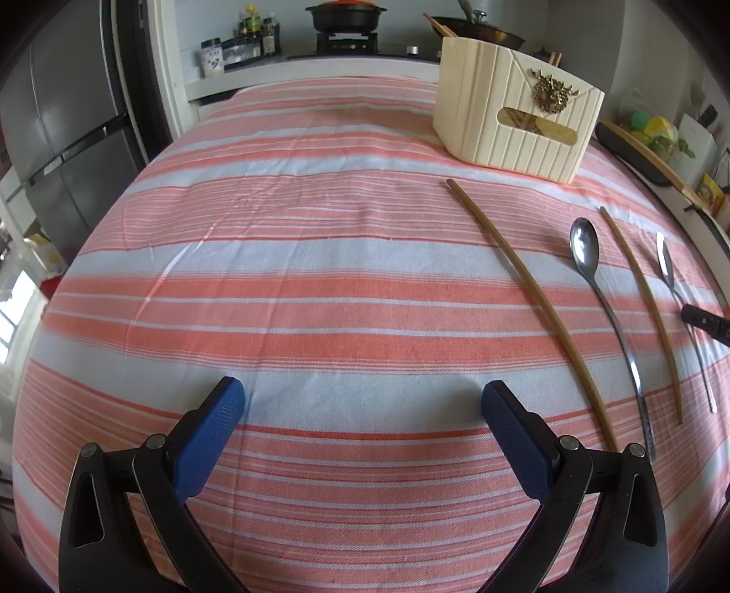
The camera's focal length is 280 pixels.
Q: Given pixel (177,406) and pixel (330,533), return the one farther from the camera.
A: Pixel (177,406).
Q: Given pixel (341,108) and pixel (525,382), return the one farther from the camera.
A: Pixel (341,108).
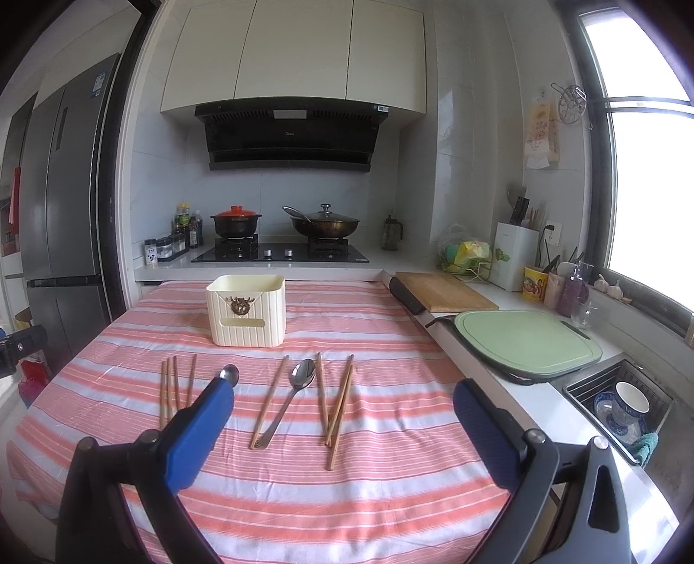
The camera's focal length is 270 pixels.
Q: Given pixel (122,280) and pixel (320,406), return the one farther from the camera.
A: Pixel (122,280).
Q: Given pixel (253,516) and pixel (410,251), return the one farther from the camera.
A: Pixel (410,251).
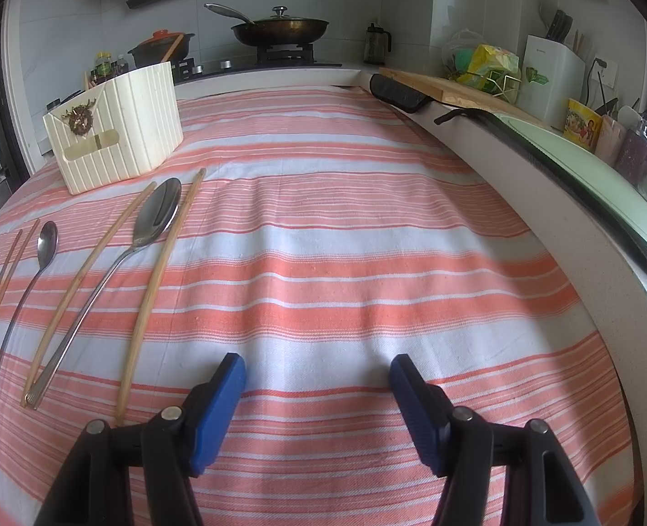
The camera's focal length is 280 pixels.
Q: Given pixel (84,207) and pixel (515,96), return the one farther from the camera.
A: Pixel (515,96).
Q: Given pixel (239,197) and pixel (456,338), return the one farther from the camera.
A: Pixel (239,197).
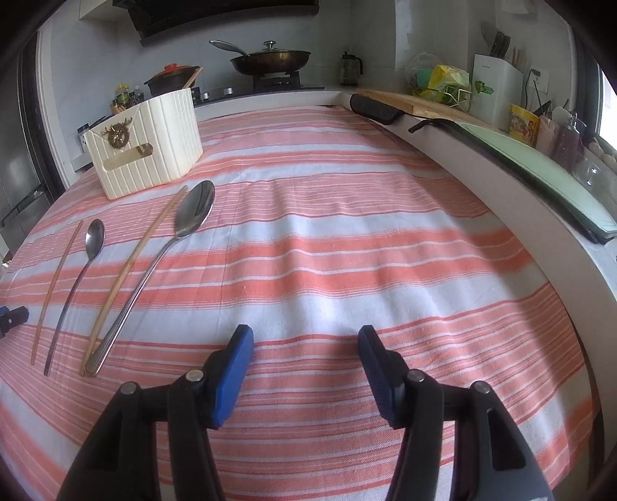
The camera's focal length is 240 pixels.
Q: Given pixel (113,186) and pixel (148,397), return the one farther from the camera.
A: Pixel (113,186).
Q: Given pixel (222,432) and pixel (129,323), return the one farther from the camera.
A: Pixel (129,323).
